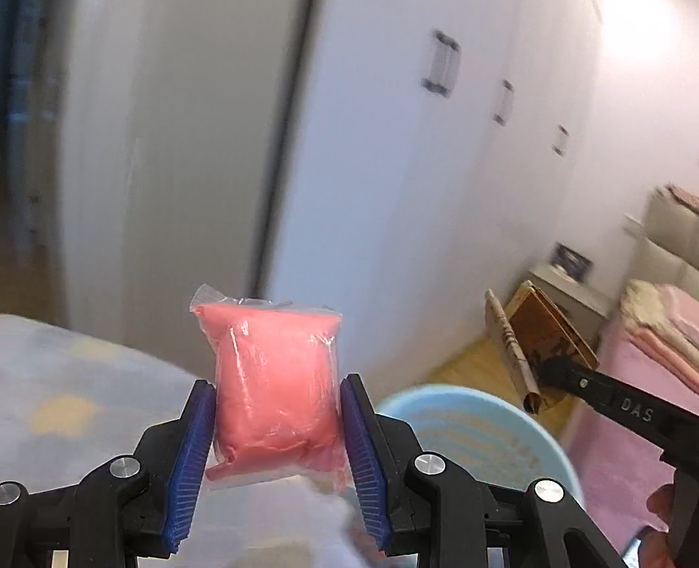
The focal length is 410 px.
I'm wondering how far the spot at (431, 443) is from the spot at (75, 69). Give it in cm. Round it.
I'd say 102 centimeters.
I want to know how far the light blue basket is from the camera. Give it in cm. Round it. (Use NOT_FOUND if it's out of view.)
Close to 49 centimeters.
Q: distance between the pink plastic pouch at (273, 381) and the spot at (277, 166), in cm? Round it. (Use NOT_FOUND if it's out of view.)
Somewhere around 50 centimeters.
Locate a brown folded paper packet with one point. (Use NOT_FOUND if it's out of view.)
(537, 341)
